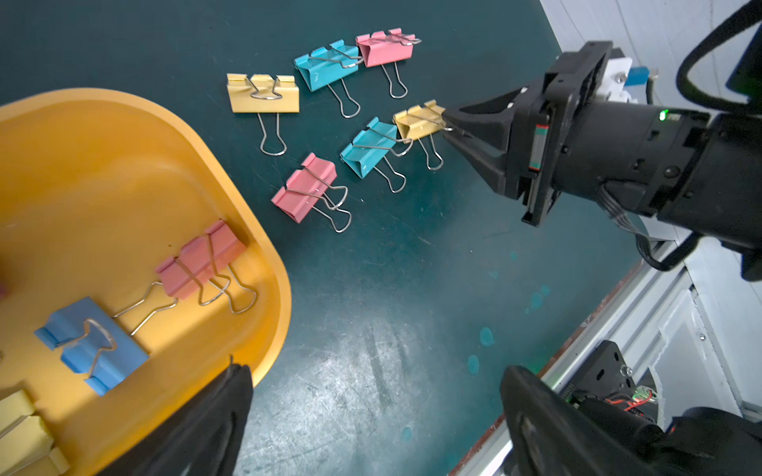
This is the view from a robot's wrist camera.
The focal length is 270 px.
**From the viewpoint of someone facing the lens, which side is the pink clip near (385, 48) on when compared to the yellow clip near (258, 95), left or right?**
left

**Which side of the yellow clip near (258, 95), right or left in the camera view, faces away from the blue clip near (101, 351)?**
right

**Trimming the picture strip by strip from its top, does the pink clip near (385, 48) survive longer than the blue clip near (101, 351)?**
no

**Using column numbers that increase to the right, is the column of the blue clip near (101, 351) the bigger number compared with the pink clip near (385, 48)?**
no

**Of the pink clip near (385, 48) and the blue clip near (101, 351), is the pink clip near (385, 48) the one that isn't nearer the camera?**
yes

